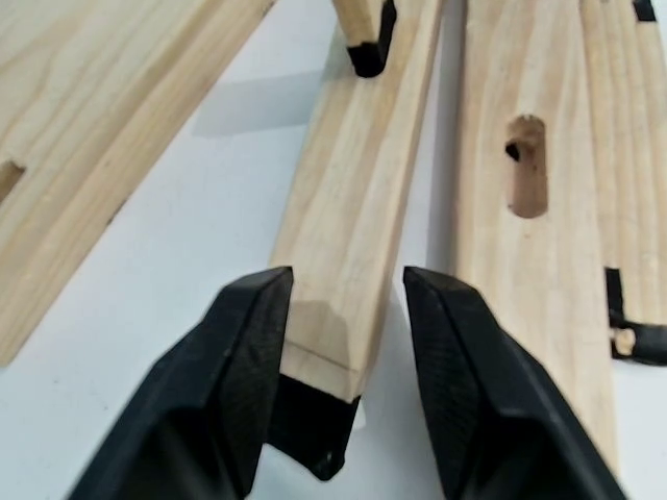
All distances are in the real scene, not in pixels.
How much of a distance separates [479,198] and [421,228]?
0.023 meters

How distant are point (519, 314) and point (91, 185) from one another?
168 millimetres

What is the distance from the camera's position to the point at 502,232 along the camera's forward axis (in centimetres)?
10.1

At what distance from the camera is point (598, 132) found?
0.354 feet

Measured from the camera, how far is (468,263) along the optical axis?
0.100 metres

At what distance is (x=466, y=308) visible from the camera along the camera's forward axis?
0.069m

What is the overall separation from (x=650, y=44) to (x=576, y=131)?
5.8cm

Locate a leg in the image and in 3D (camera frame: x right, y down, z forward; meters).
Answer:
(359, 209), at (0.007, -0.019, 0.108)

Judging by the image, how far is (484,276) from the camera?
0.097 m

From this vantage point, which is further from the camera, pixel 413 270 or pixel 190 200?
pixel 190 200

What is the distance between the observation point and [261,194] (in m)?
0.136

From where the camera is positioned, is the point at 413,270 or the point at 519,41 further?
the point at 519,41

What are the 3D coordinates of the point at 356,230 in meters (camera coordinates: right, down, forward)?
(0.006, -0.011, 0.105)

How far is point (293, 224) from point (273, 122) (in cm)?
6.5

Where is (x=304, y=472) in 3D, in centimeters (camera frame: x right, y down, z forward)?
(-1.0, 6.2, 9.5)

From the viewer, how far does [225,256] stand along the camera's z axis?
129 mm

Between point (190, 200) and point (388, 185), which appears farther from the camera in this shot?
point (190, 200)

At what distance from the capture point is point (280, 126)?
0.145 meters
